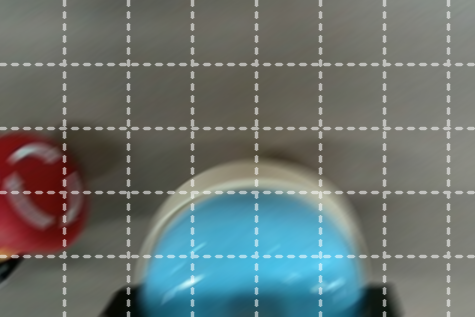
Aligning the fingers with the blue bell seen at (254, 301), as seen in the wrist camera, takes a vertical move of 0.021 m up.
